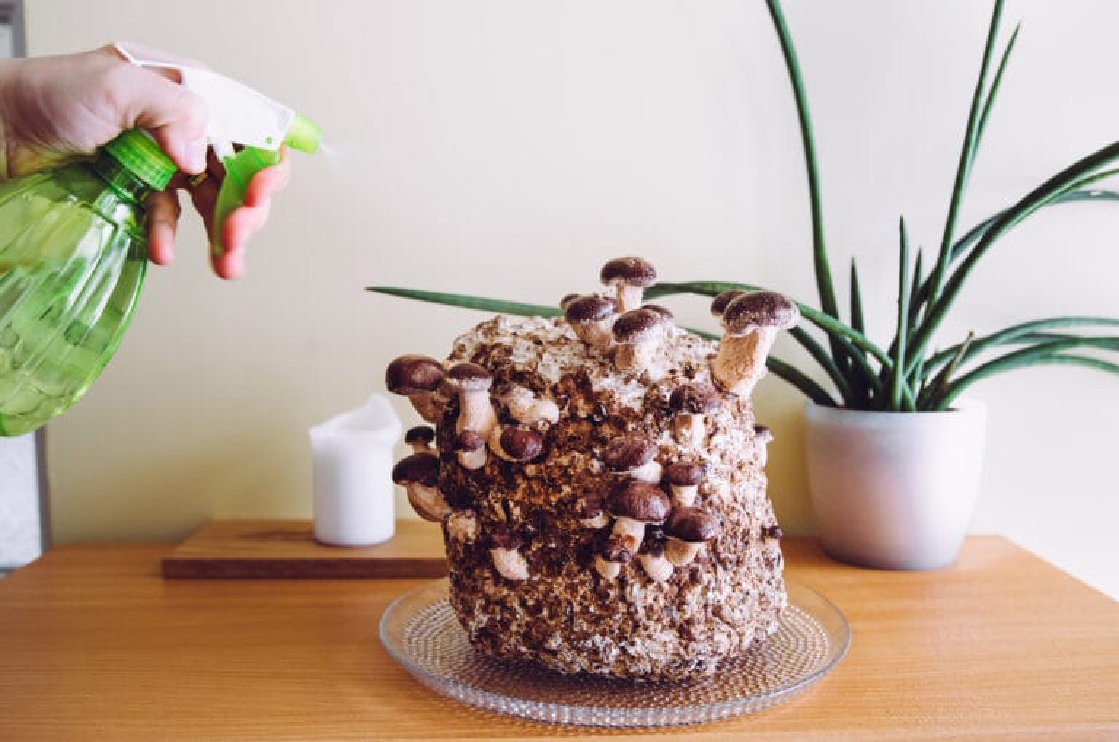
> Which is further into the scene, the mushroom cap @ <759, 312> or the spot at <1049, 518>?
The spot at <1049, 518>
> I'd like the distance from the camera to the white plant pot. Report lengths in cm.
92.0 cm
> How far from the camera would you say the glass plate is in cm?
68.5 cm
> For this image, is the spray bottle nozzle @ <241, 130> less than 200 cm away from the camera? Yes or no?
Yes
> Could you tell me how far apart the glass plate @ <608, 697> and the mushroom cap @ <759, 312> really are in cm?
22.0 cm
